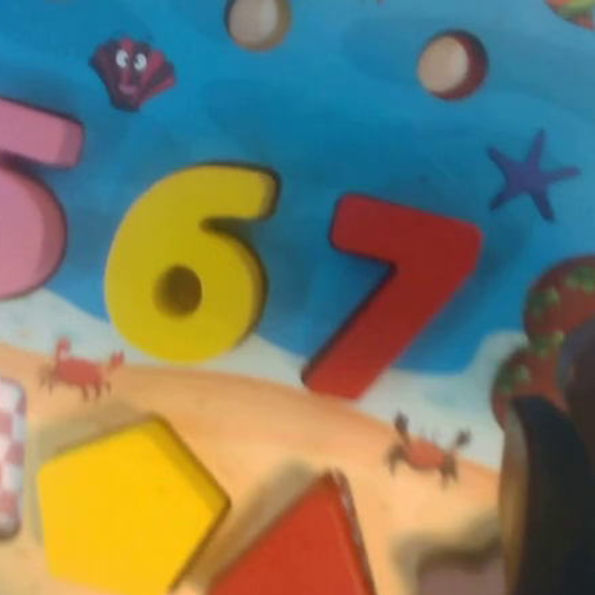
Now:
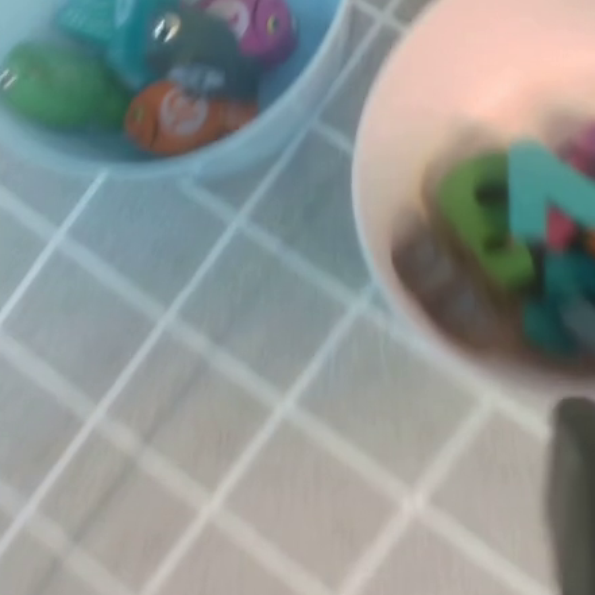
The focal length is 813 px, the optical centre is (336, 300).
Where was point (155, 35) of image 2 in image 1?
out of view
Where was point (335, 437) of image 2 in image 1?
out of view
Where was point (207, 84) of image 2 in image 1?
out of view
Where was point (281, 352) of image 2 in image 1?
out of view
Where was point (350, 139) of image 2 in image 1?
out of view
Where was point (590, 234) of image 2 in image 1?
out of view
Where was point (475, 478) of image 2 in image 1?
out of view
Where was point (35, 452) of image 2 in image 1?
out of view
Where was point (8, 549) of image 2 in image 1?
out of view
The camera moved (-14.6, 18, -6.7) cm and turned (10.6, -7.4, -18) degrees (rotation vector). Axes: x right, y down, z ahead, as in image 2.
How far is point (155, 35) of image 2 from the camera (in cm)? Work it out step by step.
Match in image 1: out of view, so can't triangulate
Depth by eye ~ 20.4 cm
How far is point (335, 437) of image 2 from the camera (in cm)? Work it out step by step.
Match in image 1: out of view, so can't triangulate
Depth by eye ~ 23.8 cm
